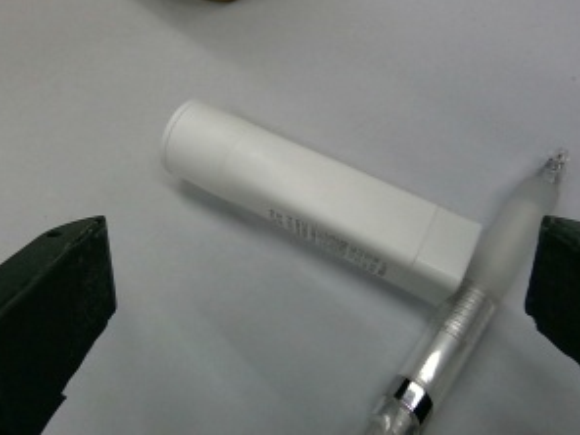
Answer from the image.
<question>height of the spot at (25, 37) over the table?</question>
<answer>It's 0.000 m up.</answer>
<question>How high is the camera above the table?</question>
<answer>The camera is at 0.117 m.</answer>
